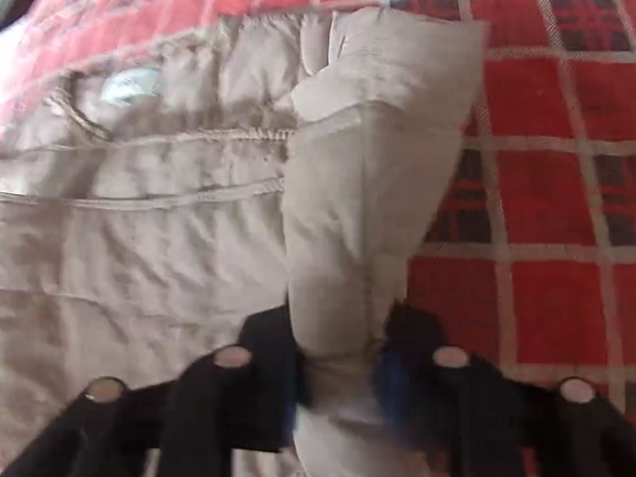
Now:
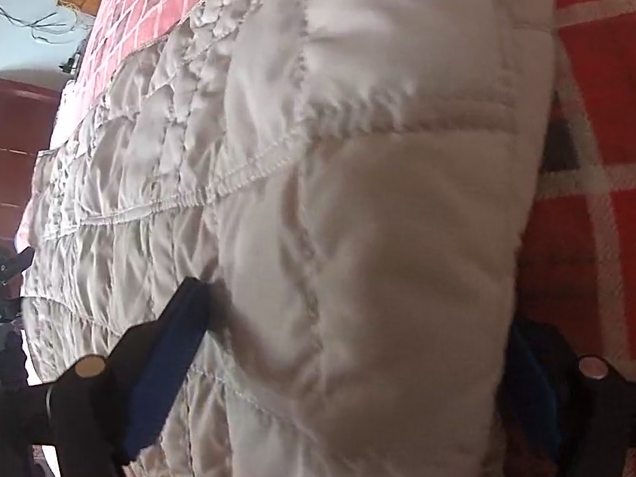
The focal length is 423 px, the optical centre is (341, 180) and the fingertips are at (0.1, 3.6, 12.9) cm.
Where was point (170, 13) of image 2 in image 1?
[143, 23]
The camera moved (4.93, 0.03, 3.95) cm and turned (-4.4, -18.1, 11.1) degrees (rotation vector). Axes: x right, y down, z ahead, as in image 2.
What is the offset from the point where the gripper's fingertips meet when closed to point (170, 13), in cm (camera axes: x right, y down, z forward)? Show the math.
Match in image 1: (143, 23)
Lens distortion: too large to triangulate
Depth ≈ 29.3 cm
Right of the camera ≈ -13.4 cm
Down from the camera ≈ -13.0 cm
From the fingertips = (right, down, depth) - fingertips = (-13.4, -13.0, 29.3) - (0.1, 3.6, 12.9) = (-13.5, -16.6, 16.4) cm
Between the fingers? no
